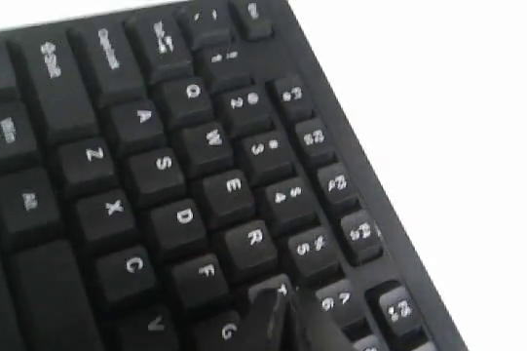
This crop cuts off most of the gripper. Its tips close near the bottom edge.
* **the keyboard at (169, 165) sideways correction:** left by 38 millimeters
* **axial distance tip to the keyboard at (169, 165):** 54 millimeters
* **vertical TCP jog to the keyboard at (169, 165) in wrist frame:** up by 33 millimeters
